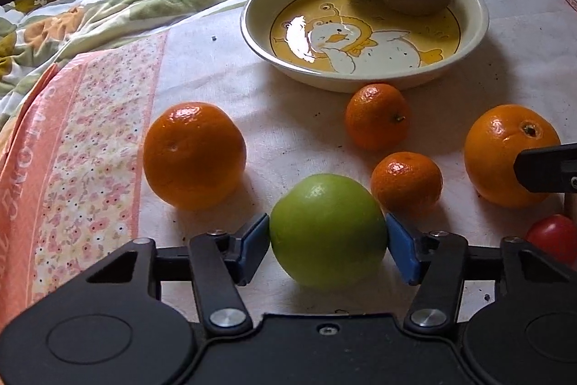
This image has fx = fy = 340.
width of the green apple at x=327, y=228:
4.7 cm.
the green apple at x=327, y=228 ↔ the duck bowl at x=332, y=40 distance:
18.6 cm.
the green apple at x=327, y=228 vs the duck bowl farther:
The duck bowl.
